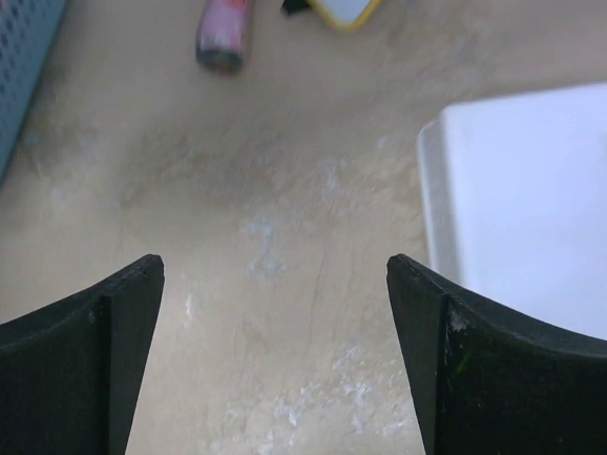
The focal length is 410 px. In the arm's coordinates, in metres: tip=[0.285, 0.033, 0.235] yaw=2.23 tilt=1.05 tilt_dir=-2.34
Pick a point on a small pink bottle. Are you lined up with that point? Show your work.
Small pink bottle: pixel (227, 14)
Going straight down, the gripper lands at: (339, 272)
Offset right in the image ≈ -0.087 m
Offset up in the image ≈ 0.224 m
Image right, in the arm's axes = (cos(yaw), sin(yaw)) = (cos(2.23), sin(2.23)) = (-0.612, 0.790)
Image up, in the arm's axes = (-sin(yaw), cos(yaw)) = (-0.790, -0.612)
Move = offset right × image right + offset up × image up = -0.087 × (-0.612, 0.790) + 0.224 × (-0.790, -0.612) = (-0.124, -0.206) m
Target = tip + move = (0.285, 0.033) + (-0.124, -0.206) = (0.161, -0.173) m
Length of the move = √((-0.124)² + (-0.206)²) = 0.240 m
Lined up (within 0.02 m)? 0.240 ≥ 0.02, so no
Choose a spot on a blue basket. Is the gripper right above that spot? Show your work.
Blue basket: pixel (22, 12)
Going straight down, the gripper lands at: (339, 272)
Offset right in the image ≈ -0.297 m
Offset up in the image ≈ 0.255 m
Image right, in the arm's axes = (cos(yaw), sin(yaw)) = (cos(2.23), sin(2.23)) = (-0.612, 0.790)
Image up, in the arm's axes = (-sin(yaw), cos(yaw)) = (-0.790, -0.612)
Move = offset right × image right + offset up × image up = -0.297 × (-0.612, 0.790) + 0.255 × (-0.790, -0.612) = (-0.020, -0.391) m
Target = tip + move = (0.285, 0.033) + (-0.020, -0.391) = (0.265, -0.358) m
Length of the move = √((-0.020)² + (-0.391)²) = 0.392 m
Lined up (within 0.02 m)? 0.392 ≥ 0.02, so no
